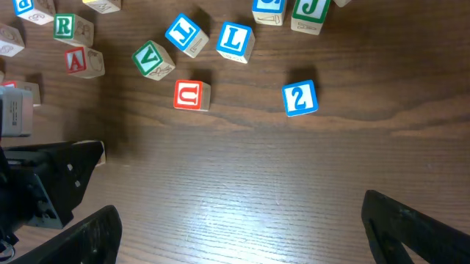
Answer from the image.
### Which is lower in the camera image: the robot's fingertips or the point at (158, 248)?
The point at (158, 248) is lower in the camera image.

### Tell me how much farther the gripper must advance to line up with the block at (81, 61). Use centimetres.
21.3 cm more.

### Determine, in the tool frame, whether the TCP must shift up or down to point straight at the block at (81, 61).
Move the gripper up.

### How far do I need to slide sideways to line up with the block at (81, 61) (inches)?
7.0 in left, more or less.

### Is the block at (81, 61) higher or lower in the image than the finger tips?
In the image, the block at (81, 61) appears higher than the finger tips.

